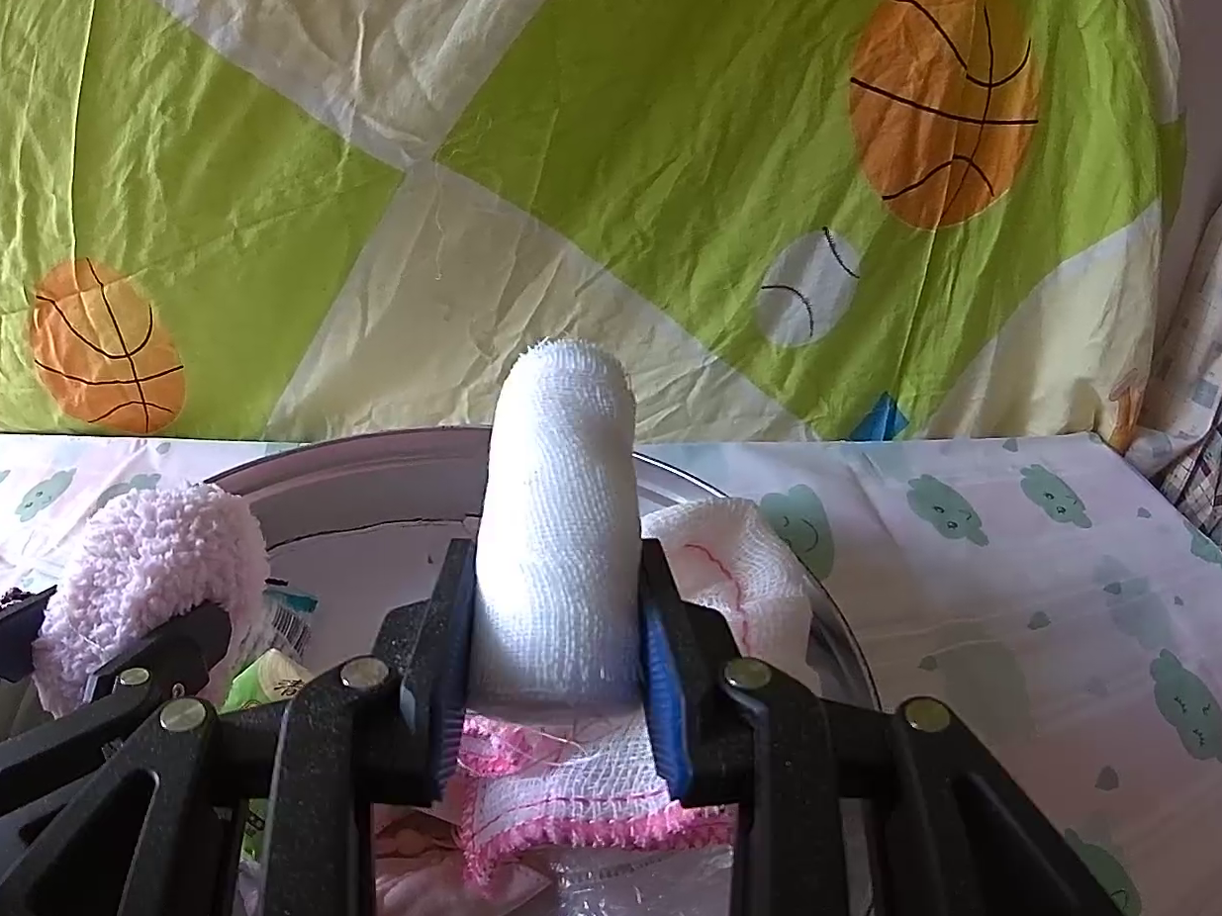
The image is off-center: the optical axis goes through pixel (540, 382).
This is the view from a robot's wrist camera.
How many millimetres is the white gauze roll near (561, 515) from the camera along each axis? The axes are x right, y down, z forward; give signed x, y, z.
(2, 20, 103)

